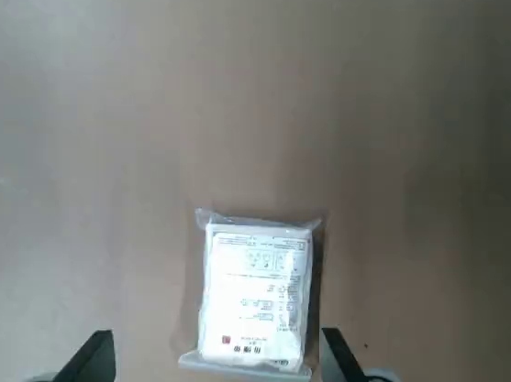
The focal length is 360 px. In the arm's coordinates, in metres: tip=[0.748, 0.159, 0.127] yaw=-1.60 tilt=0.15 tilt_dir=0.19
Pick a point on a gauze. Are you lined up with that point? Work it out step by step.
Gauze: pixel (256, 294)
Spot straight below the gripper: (233, 288)
Offset right in the image: about 0.016 m
Offset up in the image: about -0.004 m
Image right, in the arm's axes = (cos(yaw), sin(yaw)) = (cos(-1.60), sin(-1.60)) = (-0.029, -1.000)
Image up, in the arm's axes = (-sin(yaw), cos(yaw)) = (1.000, -0.029)
Move = offset right * image right + offset up * image up = 0.016 * (-0.029, -1.000) + (-0.004) * (1.000, -0.029) = (-0.004, -0.016) m
New position = tip + move = (0.748, 0.159) + (-0.004, -0.016) = (0.744, 0.143) m
Distance to move = sqrt((-0.004)^2 + (-0.016)^2) = 0.016 m
Lined up (within 0.02 m)? 0.016 < 0.02, so yes
